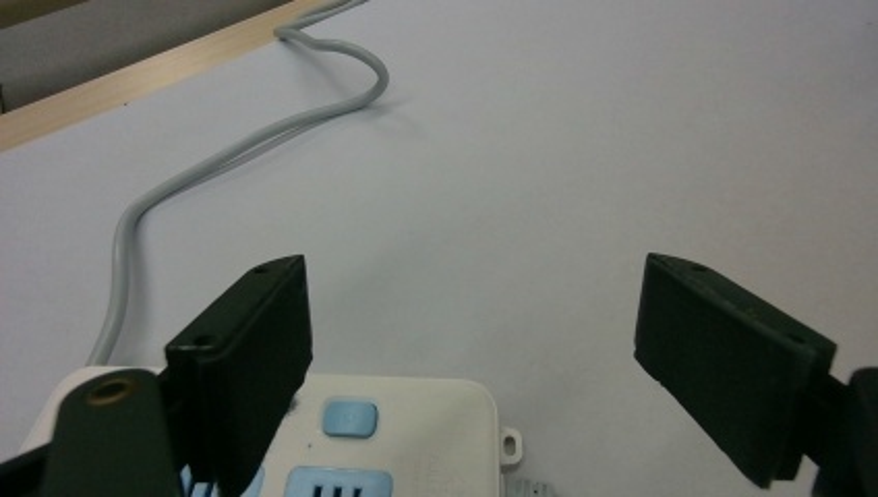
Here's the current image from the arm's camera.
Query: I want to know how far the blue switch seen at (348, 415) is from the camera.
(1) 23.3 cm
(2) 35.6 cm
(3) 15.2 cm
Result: 3
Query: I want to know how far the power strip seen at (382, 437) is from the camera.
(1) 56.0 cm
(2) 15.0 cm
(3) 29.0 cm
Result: 2
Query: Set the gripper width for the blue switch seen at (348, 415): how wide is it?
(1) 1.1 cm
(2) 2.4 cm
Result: 1
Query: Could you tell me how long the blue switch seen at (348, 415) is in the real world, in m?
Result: 0.018 m
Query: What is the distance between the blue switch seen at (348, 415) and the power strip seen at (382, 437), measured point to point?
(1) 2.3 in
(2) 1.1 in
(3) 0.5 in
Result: 3
